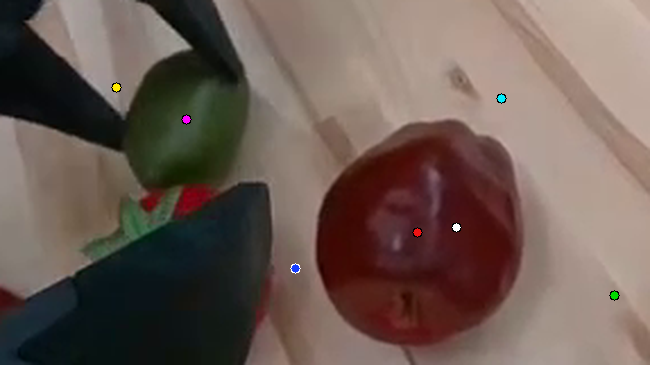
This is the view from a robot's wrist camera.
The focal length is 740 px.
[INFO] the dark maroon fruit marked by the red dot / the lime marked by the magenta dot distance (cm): 13.5
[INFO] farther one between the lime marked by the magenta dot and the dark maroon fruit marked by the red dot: lime
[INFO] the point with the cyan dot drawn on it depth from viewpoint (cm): 33.9
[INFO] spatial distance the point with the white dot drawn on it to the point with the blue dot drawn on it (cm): 10.7
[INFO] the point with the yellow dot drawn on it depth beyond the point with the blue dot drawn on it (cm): 8.0
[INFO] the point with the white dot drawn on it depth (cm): 25.2
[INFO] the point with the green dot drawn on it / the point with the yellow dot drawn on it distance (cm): 28.0
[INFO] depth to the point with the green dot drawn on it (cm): 28.6
